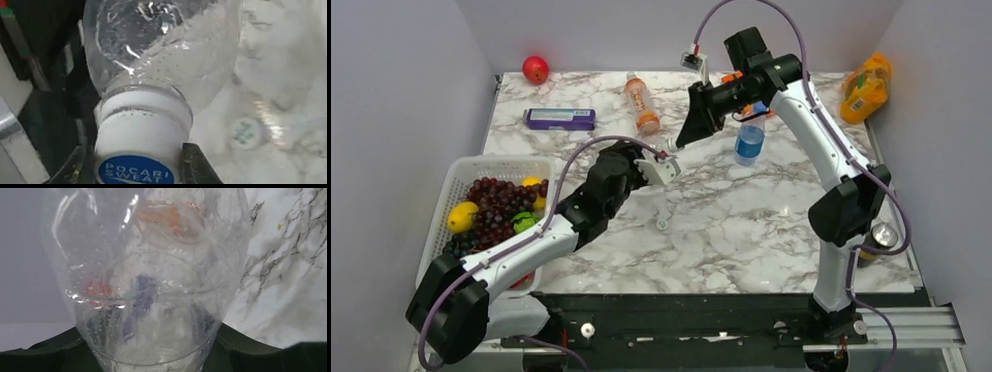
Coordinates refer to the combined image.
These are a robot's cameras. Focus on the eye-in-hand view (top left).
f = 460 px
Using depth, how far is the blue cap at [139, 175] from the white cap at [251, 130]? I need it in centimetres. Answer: About 29.3 cm
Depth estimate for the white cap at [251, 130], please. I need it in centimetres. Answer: About 41.8 cm
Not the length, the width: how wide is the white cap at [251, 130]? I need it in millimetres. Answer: About 30 mm
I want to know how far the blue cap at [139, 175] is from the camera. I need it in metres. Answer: About 0.140 m
